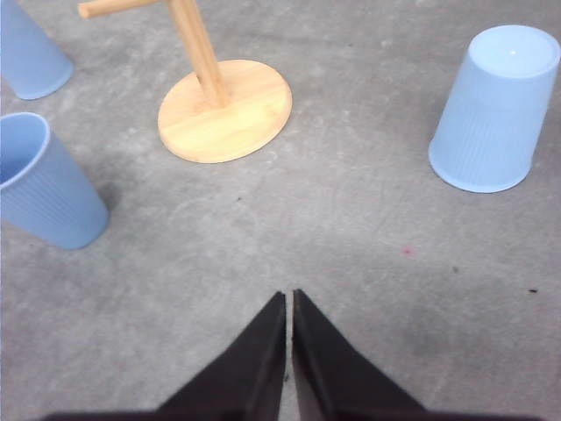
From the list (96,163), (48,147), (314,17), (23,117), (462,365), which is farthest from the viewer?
(314,17)

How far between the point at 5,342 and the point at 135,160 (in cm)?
20.3

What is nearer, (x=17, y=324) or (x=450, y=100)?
(x=450, y=100)

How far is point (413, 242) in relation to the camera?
0.32 metres

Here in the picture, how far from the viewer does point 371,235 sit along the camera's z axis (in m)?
0.33

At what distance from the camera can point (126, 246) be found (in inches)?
14.37

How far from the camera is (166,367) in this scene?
0.30 metres

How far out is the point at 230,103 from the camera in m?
0.43

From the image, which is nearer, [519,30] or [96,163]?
[519,30]

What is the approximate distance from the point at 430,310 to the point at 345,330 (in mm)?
63

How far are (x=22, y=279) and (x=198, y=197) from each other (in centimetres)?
17.5

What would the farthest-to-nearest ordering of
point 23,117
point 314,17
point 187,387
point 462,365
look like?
point 314,17
point 23,117
point 462,365
point 187,387

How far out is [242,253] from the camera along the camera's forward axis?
34.1 cm

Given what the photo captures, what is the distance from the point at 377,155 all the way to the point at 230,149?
0.14m

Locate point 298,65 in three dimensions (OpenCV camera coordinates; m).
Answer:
(0.012, -0.170, 0.467)

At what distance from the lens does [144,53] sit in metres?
0.53

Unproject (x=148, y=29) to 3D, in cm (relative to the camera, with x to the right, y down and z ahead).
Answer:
(-19.8, -25.5, 56.5)

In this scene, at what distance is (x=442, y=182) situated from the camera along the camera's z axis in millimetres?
347

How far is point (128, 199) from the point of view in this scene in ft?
1.30

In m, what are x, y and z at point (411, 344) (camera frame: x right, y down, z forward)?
(0.086, 0.094, 0.279)

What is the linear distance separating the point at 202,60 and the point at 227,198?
134mm

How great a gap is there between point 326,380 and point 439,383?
0.22 metres

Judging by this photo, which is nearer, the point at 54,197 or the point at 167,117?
the point at 54,197
